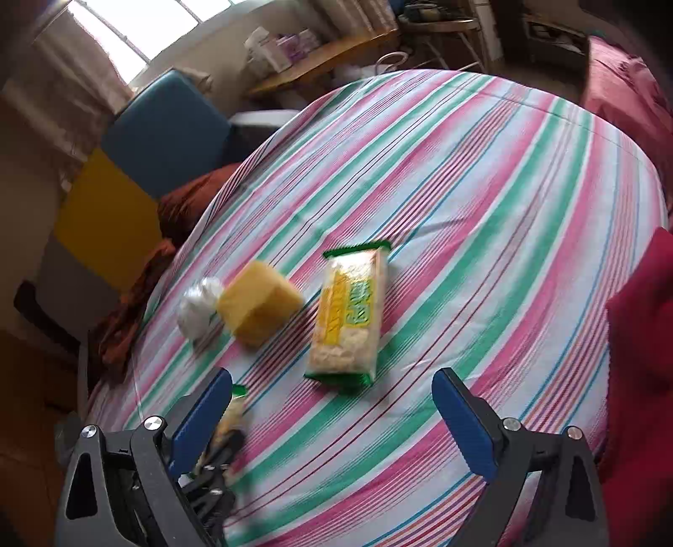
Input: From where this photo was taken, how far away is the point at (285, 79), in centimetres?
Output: 61.4
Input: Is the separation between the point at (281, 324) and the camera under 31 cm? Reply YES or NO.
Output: YES
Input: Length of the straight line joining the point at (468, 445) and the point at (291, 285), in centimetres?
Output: 18.7
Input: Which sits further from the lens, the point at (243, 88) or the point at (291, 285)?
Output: point at (243, 88)
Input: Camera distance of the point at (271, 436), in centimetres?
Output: 18.1
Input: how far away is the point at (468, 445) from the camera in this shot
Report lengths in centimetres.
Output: 7.0
